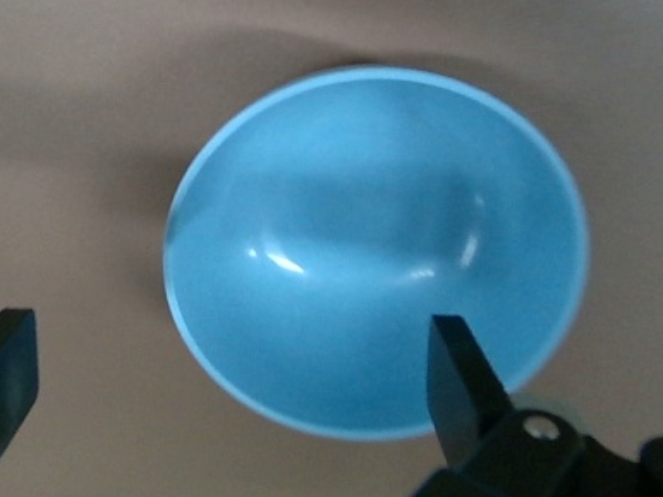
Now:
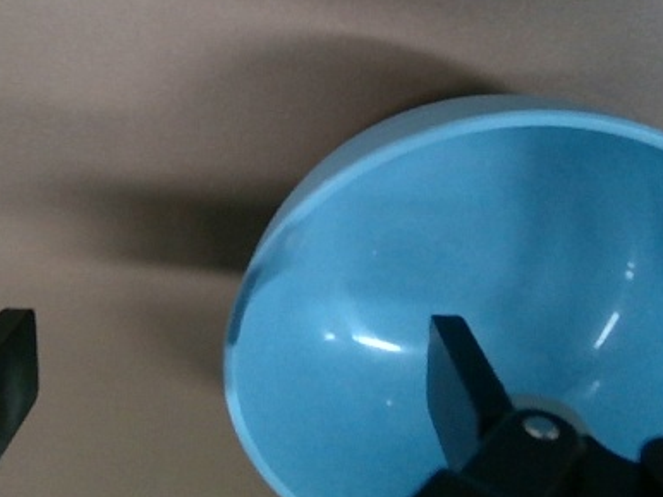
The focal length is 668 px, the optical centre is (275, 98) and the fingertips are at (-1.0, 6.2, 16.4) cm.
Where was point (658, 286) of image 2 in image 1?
[497, 213]
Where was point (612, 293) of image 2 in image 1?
[467, 219]
